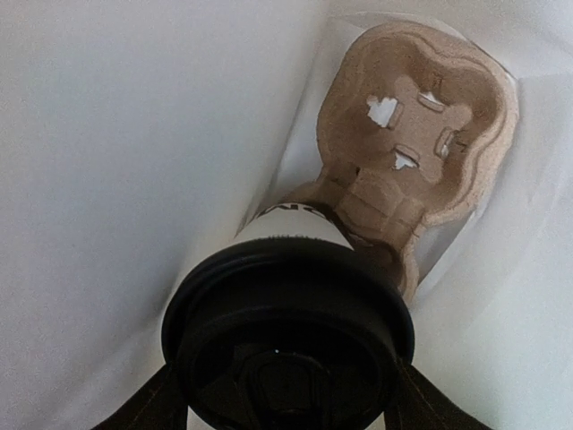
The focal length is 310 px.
How far into the scene is pixel (421, 333), counting from the camera? (Unit: centimetres) A rough figure will do. Answer: about 22 cm
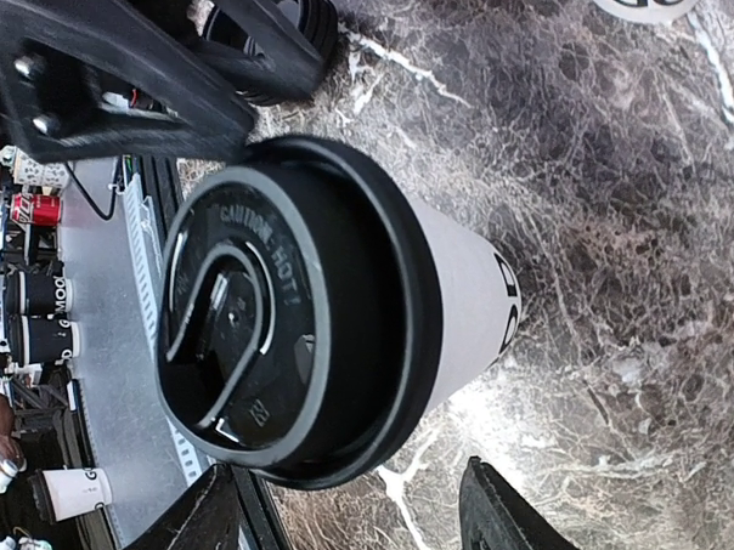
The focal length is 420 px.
How far into the scene is pixel (130, 39), counting from the camera? (Unit: centimetres) A rough figure will do. Answer: about 7 cm
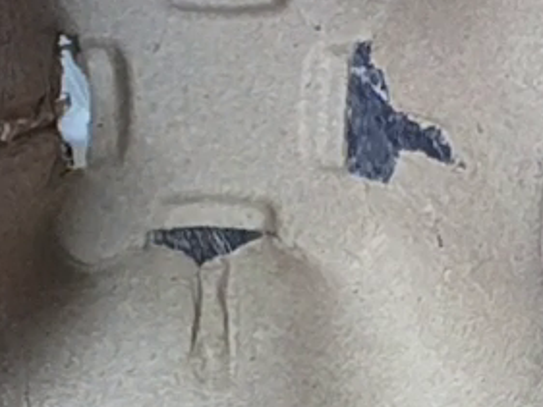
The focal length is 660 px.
How far into the scene is pixel (466, 159), counting from the camera? (Unit: centimetres) A rough figure will do. Answer: about 9 cm
